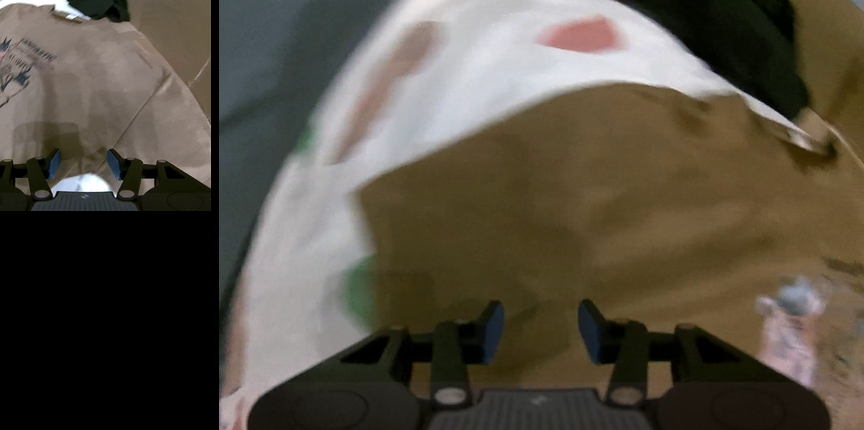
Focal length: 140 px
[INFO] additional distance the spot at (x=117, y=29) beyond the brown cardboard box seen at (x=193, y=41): 14.4 centimetres
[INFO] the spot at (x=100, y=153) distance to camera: 17.8 centimetres
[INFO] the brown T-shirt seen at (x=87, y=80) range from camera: 23.1 centimetres
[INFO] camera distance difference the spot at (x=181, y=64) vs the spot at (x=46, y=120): 8.3 centimetres
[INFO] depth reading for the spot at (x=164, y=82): 23.8 centimetres
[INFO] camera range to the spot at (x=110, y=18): 37.8 centimetres
